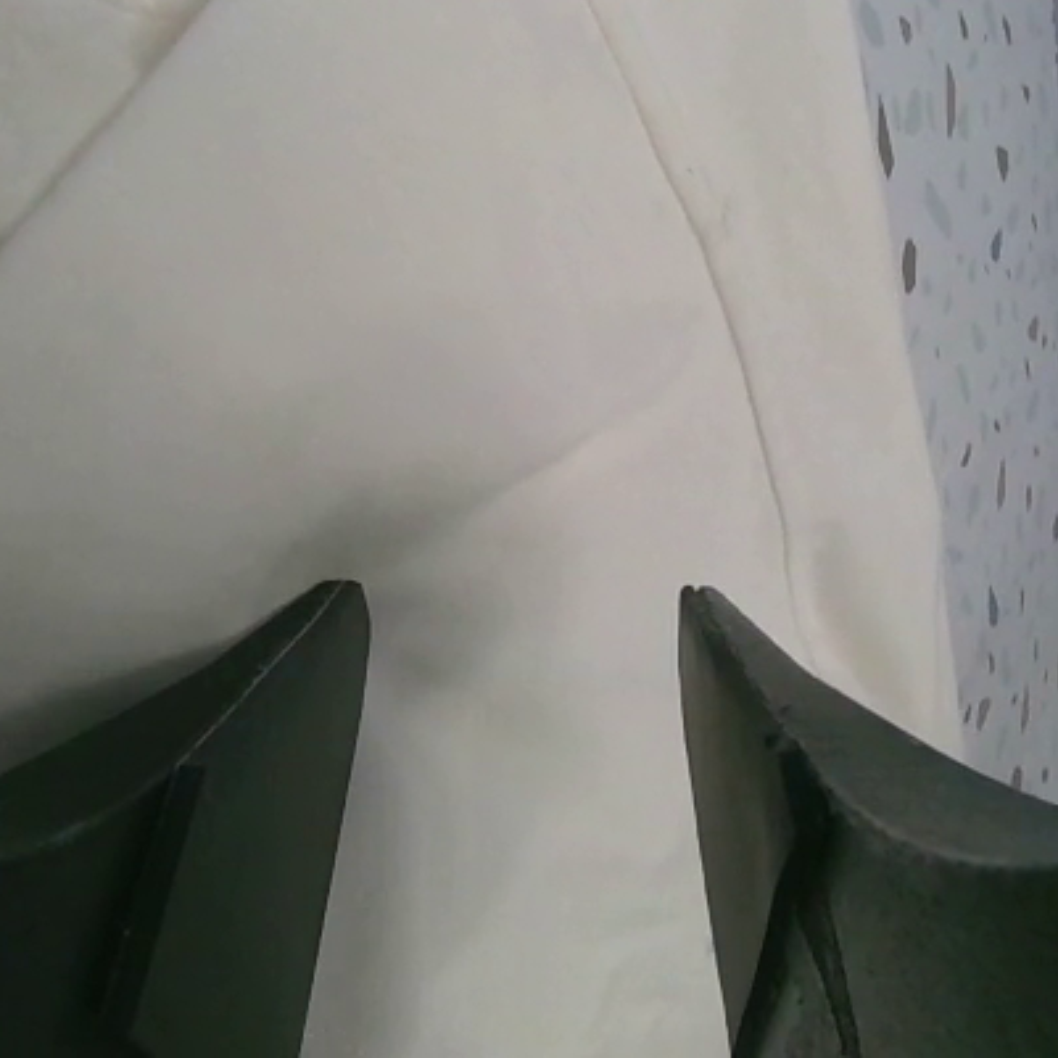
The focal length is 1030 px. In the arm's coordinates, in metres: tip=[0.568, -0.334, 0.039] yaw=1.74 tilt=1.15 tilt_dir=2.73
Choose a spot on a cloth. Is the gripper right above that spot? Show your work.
Cloth: pixel (412, 238)
Going straight down, the gripper lands at: (393, 588)
Gap right in the image ≈ 0.000 m
Gap up in the image ≈ 0.056 m
Image right, in the arm's axes = (cos(yaw), sin(yaw)) = (cos(1.74), sin(1.74)) = (-0.168, 0.986)
Image up, in the arm's axes = (-sin(yaw), cos(yaw)) = (-0.986, -0.168)
Move = gap right · image right + gap up · image up = 0.000 · (-0.168, 0.986) + 0.056 · (-0.986, -0.168) = (-0.055, -0.009) m
Target = tip + move = (0.568, -0.334) + (-0.055, -0.009) = (0.513, -0.343) m
Distance to move = √((-0.055)² + (-0.009)²) = 0.056 m
Lined up (within 0.02 m)? 0.056 ≥ 0.02, so no
